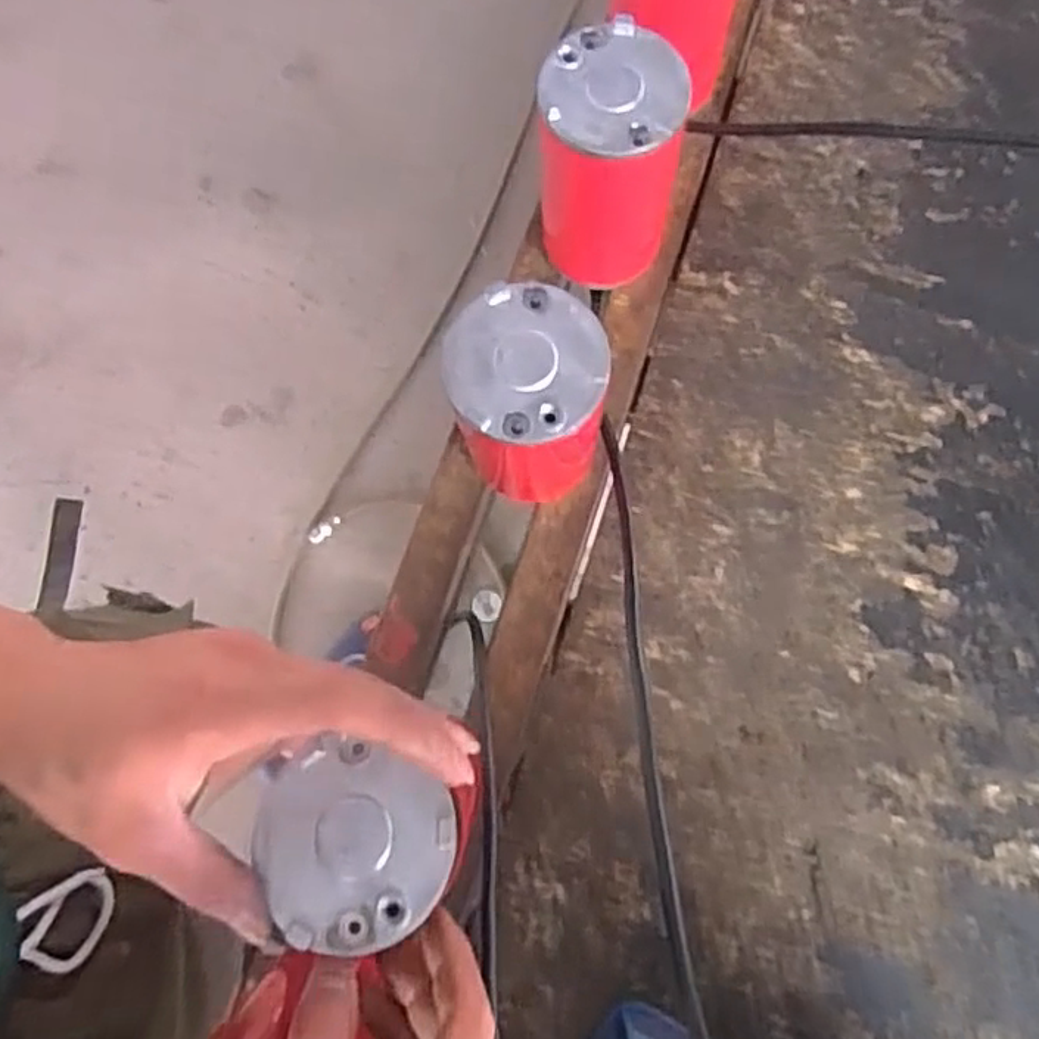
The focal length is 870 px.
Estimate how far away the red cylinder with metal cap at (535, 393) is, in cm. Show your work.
Opposite edges: (529, 281), (529, 505)
True size ≈ 12.2 cm
Size in pixels = 505 − 281 = 224 px
Distance = focal length × true size / size in pixels = 870 × 12.2 / 224 = 47.4 cm
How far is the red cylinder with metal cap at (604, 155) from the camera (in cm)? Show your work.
Opposite edges: (620, 19), (597, 290)
True size ≈ 16.0 cm
Size in pixels = √((620 − 597)² + (290 − 19)²) = 272 px
Distance = focal length × true size / size in pixels = 870 × 16.0 / 272 = 51.2 cm
